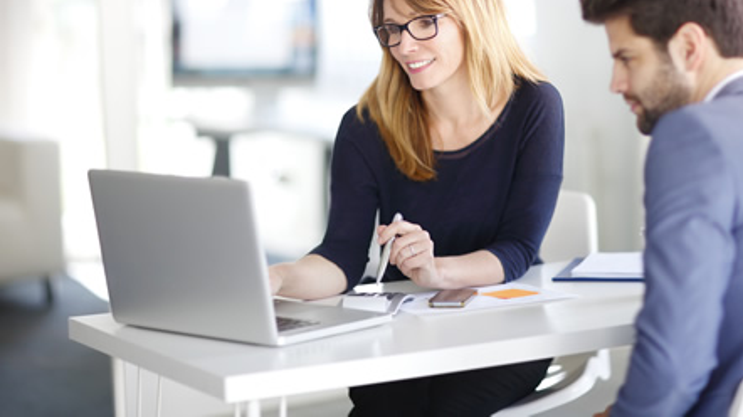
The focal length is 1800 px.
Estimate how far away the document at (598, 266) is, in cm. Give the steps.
Edges: (552, 277), (644, 277)
Actual size across the line of sight: about 17.6 cm
Apparent size = 644 - 552 = 92 px
Distance = focal length * actual size / apparent size = 1800 * 17.6 / 92 = 344.3 cm
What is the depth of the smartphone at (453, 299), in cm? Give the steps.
Edges: (429, 299), (475, 296)
Actual size across the line of sight: about 8.3 cm
Apparent size = sqrt((475 - 429)^2 + (299 - 296)^2) = 46 px
Distance = focal length * actual size / apparent size = 1800 * 8.3 / 46 = 324.8 cm
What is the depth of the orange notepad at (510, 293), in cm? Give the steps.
Edges: (485, 296), (537, 291)
Actual size across the line of sight: about 9.5 cm
Apparent size = sqrt((537 - 485)^2 + (296 - 291)^2) = 52 px
Distance = focal length * actual size / apparent size = 1800 * 9.5 / 52 = 328.8 cm
